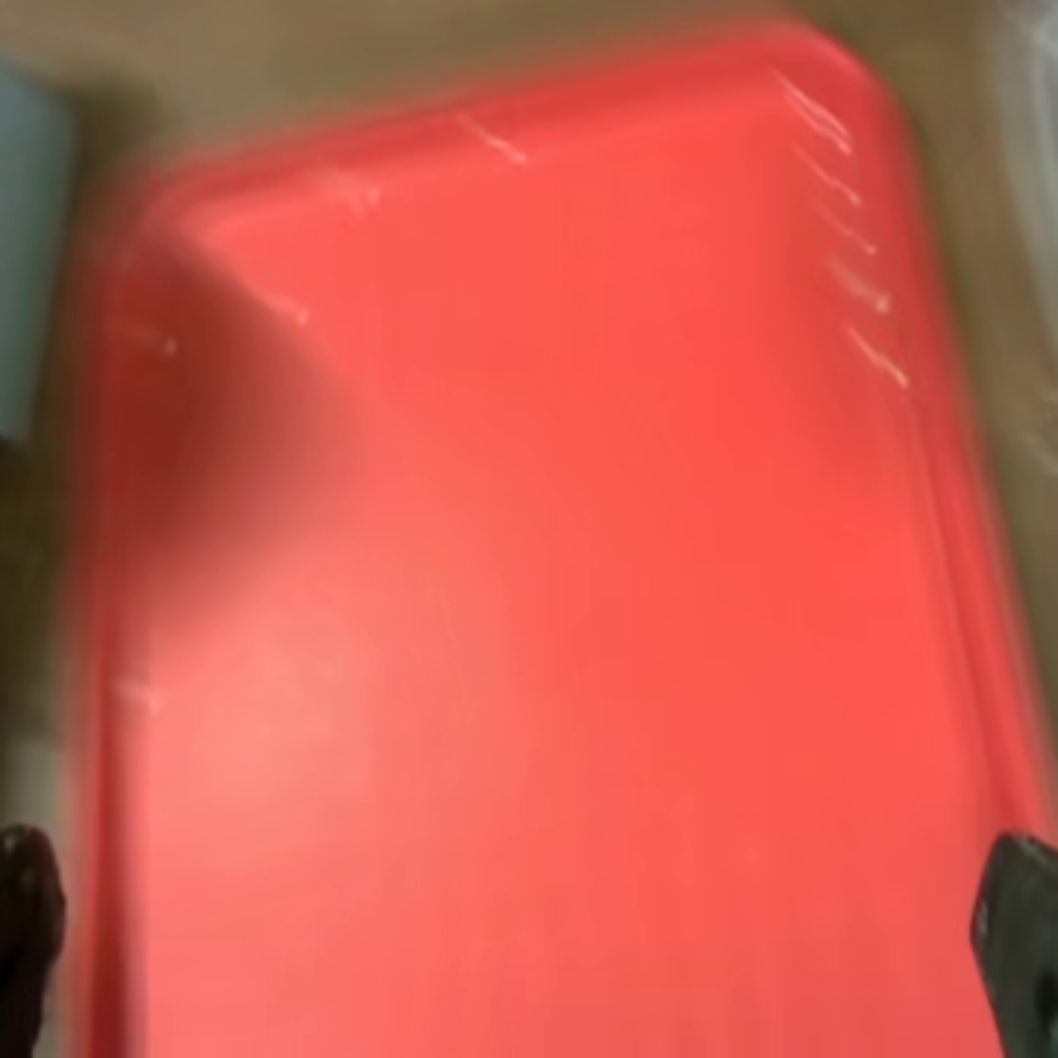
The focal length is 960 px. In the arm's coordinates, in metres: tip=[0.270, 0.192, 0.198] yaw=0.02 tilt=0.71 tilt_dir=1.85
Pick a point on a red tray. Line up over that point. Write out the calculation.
Red tray: at (562, 750)
Going straight down, the gripper lands at: (664, 805)
Error right in the image ≈ -0.032 m
Error up in the image ≈ 0.017 m
Image right, in the arm's axes = (cos(yaw), sin(yaw)) = (cos(0.02), sin(0.02)) = (1.000, 0.020)
Image up, in the arm's axes = (-sin(yaw), cos(yaw)) = (-0.020, 1.000)
Move = error right · image right + error up · image up = -0.032 · (1.000, 0.020) + 0.017 · (-0.020, 1.000) = (-0.032, 0.016) m
Goal = tip + move = (0.270, 0.192) + (-0.032, 0.016) = (0.238, 0.208) m
Length of the move = √((-0.032)² + 0.016²) = 0.036 m
Lined up already (within 0.02 m)? 0.036 ≥ 0.02, so no
